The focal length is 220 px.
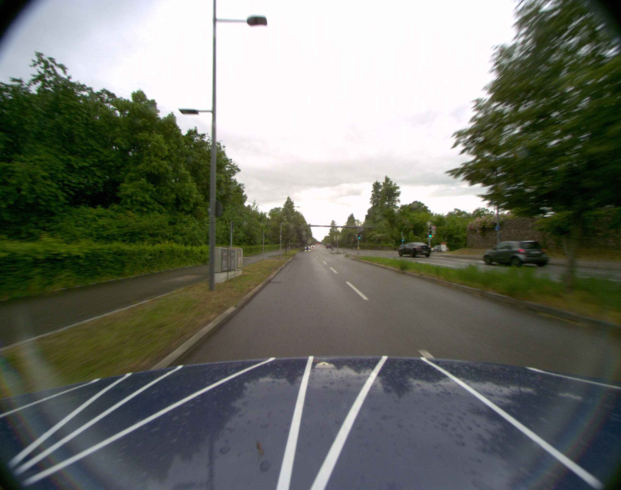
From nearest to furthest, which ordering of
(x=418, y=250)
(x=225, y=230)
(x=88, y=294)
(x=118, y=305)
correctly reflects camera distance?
(x=118, y=305), (x=88, y=294), (x=418, y=250), (x=225, y=230)

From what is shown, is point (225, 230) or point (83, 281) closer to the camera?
point (83, 281)

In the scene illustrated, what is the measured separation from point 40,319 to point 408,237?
58296 mm

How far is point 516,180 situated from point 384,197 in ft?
195

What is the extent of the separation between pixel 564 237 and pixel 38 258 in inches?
1121

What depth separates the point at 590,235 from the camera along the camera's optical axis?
15.7m

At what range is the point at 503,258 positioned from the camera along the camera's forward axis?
13.3m

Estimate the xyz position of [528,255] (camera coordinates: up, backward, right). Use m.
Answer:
(-0.44, -11.91, 11.81)

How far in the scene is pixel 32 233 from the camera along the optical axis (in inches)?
502

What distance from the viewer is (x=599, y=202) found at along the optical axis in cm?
462

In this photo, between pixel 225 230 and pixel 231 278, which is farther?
pixel 225 230

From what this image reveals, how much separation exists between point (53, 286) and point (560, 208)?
531 inches

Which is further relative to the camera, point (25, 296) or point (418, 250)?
point (418, 250)

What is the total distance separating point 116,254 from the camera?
355 inches

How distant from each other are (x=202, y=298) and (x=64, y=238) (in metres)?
13.3

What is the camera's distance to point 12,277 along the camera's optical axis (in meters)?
5.99

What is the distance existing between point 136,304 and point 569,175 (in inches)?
427

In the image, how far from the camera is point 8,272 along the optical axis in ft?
19.5

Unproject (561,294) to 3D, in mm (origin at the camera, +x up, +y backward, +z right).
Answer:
(-1129, -5200, 5964)

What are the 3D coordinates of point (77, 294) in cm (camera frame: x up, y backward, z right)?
(-152, -702, -754)

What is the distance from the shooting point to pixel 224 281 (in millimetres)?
8853

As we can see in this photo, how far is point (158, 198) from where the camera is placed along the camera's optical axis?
18492 mm

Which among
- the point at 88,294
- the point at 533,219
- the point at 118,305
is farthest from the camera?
the point at 88,294
